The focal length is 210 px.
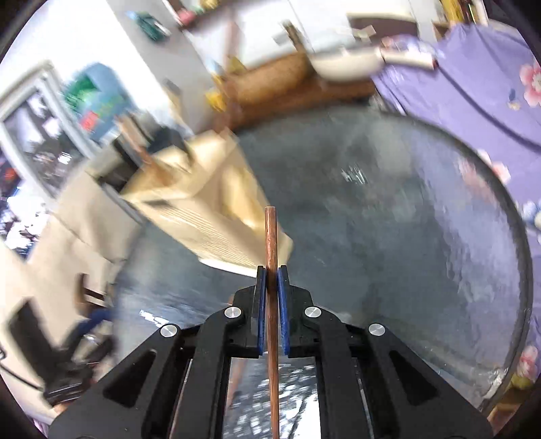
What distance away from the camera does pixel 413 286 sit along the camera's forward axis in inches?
6.21

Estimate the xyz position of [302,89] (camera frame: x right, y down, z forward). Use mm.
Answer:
(120, -475, 660)

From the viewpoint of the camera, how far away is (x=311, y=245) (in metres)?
0.242

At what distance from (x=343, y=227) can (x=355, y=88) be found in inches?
21.23

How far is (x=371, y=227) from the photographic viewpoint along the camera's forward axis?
221 millimetres

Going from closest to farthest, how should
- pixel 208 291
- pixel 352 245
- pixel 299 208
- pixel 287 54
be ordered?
pixel 352 245, pixel 208 291, pixel 299 208, pixel 287 54

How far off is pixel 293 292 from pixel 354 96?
66.9 cm

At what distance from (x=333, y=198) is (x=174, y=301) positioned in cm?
27.5

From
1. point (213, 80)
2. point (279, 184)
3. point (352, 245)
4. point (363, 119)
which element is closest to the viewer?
point (352, 245)

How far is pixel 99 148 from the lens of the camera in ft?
2.760

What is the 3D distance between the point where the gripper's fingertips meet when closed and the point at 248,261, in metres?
0.097

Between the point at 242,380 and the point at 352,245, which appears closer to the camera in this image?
the point at 242,380

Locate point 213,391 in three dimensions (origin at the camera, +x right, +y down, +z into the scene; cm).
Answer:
(-1.5, 4.6, 3.9)

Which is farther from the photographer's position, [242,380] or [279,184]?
[279,184]

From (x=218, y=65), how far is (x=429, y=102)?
1.055 m

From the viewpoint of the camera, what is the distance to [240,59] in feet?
2.896

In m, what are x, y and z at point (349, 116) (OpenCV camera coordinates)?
(0.179, -0.230, 0.408)

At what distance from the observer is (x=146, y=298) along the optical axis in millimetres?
301

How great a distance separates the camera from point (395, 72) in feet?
1.444

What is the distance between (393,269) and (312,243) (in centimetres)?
10.0

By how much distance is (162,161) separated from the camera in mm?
230

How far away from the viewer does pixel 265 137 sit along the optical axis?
49.7cm

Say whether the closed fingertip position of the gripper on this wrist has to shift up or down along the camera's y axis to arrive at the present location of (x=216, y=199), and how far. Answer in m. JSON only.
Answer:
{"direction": "up", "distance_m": 0.051}

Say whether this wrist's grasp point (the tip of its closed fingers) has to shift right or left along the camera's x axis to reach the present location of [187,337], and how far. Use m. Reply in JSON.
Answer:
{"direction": "left", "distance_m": 0.033}

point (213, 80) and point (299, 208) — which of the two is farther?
point (213, 80)

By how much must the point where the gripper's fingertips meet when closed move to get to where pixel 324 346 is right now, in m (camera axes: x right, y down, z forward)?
(0.016, 0.005, -0.072)

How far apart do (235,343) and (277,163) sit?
360mm
